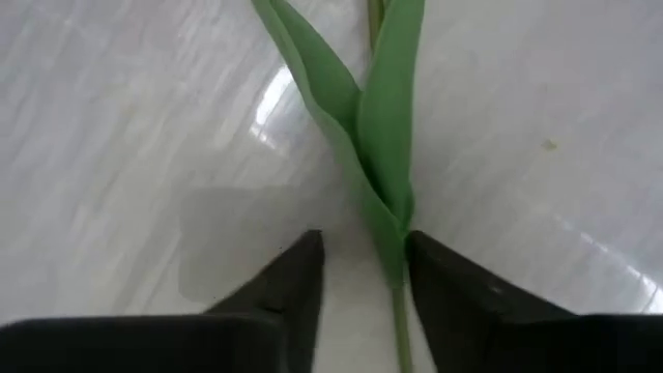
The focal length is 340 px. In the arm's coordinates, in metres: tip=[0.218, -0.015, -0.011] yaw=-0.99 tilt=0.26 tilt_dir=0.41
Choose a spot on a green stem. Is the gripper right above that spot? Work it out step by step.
Green stem: at (397, 291)
Spot straight below the gripper: (365, 248)
Gap right in the image ≈ 0.008 m
Gap up in the image ≈ -0.013 m
Image right, in the arm's axes = (cos(yaw), sin(yaw)) = (cos(-0.99), sin(-0.99)) = (0.549, -0.836)
Image up, in the arm's axes = (-sin(yaw), cos(yaw)) = (0.836, 0.549)
Move = gap right × image right + gap up × image up = 0.008 × (0.549, -0.836) + (-0.013) × (0.836, 0.549) = (-0.006, -0.014) m
Target = tip + move = (0.218, -0.015) + (-0.006, -0.014) = (0.212, -0.029) m
Distance to move = √((-0.006)² + (-0.014)²) = 0.015 m
Lined up (within 0.02 m)? 0.015 < 0.02, so yes
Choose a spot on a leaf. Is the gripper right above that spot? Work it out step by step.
Leaf: at (385, 105)
Spot straight below the gripper: (365, 248)
Gap right in the image ≈ 0.003 m
Gap up in the image ≈ 0.043 m
Image right, in the arm's axes = (cos(yaw), sin(yaw)) = (cos(-0.99), sin(-0.99)) = (0.549, -0.836)
Image up, in the arm's axes = (-sin(yaw), cos(yaw)) = (0.836, 0.549)
Move = gap right × image right + gap up × image up = 0.003 × (0.549, -0.836) + 0.043 × (0.836, 0.549) = (0.038, 0.021) m
Target = tip + move = (0.218, -0.015) + (0.038, 0.021) = (0.256, 0.006) m
Distance to move = √(0.038² + 0.021²) = 0.043 m
Lined up (within 0.02 m)? 0.043 ≥ 0.02, so no
